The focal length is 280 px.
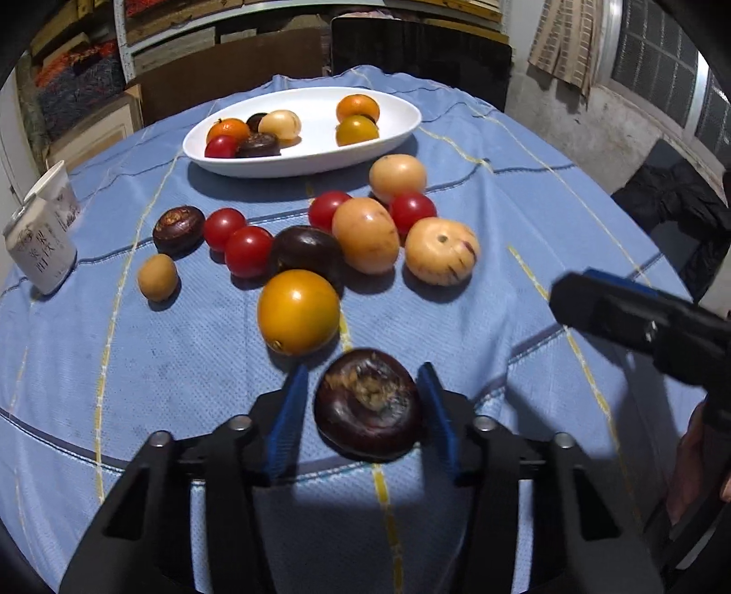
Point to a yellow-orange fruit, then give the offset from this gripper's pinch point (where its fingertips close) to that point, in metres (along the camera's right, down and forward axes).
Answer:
[298, 312], offset (-0.025, -0.030, -0.019)

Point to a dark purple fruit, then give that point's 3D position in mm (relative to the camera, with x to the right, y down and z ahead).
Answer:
[368,405], at (3, 39, 101)

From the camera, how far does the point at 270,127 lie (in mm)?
226

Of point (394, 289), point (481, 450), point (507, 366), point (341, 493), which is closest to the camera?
point (481, 450)

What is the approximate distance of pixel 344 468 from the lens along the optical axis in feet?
0.34

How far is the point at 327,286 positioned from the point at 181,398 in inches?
3.78

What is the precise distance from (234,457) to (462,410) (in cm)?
7.2

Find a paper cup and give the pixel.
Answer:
(60, 188)

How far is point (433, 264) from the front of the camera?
0.458 feet

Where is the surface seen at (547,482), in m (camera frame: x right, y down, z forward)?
(0.052, 0.050, 0.053)

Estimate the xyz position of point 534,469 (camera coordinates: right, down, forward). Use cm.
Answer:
(5.1, 4.9, 6.0)

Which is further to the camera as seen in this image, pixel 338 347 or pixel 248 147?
pixel 248 147

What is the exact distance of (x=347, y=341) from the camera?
0.458 ft

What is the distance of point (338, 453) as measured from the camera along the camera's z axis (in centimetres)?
10.9

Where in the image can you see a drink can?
(40,255)

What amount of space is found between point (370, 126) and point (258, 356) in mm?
201

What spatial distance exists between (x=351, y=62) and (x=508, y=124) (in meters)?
0.99

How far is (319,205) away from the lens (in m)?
0.17

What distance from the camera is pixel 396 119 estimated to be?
278 millimetres

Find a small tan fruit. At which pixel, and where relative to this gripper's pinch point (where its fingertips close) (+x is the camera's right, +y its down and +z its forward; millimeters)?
(157,277), offset (-119, -49, 3)

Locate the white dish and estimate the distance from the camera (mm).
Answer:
[393,137], 199 mm

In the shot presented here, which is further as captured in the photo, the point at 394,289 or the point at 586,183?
the point at 586,183

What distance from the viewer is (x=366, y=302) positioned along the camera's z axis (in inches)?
6.06
